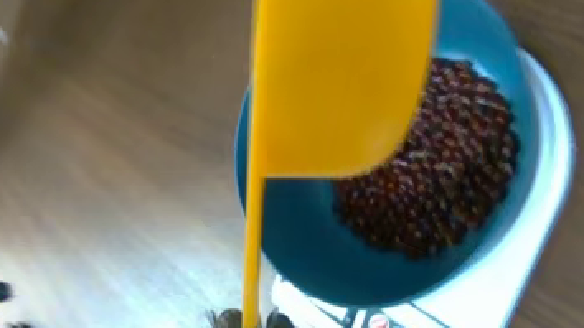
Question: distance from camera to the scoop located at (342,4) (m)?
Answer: 0.092 m

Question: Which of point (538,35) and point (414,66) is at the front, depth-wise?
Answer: point (414,66)

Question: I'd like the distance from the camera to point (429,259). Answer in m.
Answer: 0.297 m

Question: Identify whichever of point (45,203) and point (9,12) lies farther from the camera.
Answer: point (9,12)

